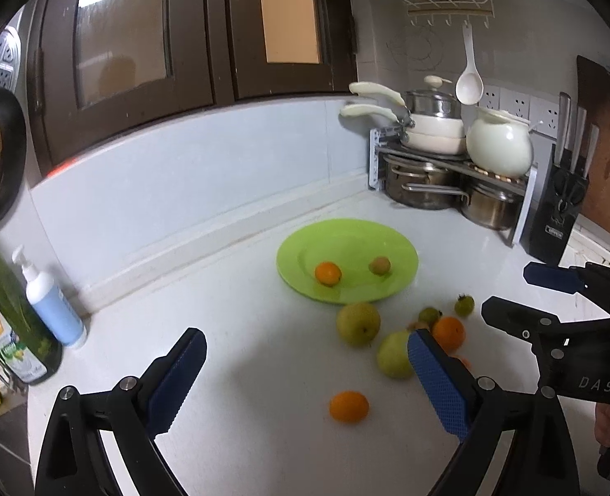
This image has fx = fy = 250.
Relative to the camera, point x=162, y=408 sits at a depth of 6 cm.
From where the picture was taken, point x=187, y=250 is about 43 cm away.
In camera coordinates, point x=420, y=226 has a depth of 49 cm.
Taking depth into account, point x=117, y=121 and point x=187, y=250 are 28 cm apart.
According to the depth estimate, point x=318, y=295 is 32 cm from the camera.
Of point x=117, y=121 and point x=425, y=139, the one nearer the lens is point x=117, y=121.
